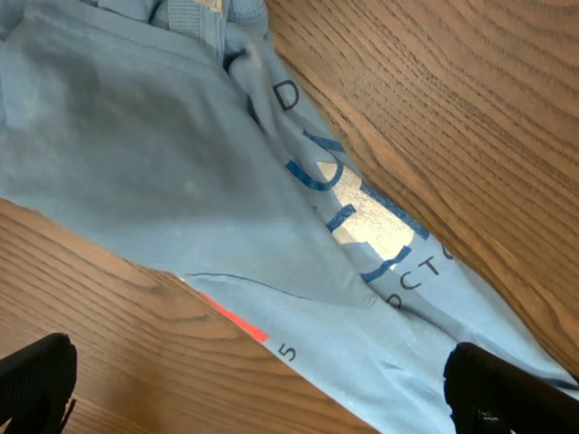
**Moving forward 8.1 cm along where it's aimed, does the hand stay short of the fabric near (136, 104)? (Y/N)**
Y

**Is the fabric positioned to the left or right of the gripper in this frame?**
left

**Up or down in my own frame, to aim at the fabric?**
up

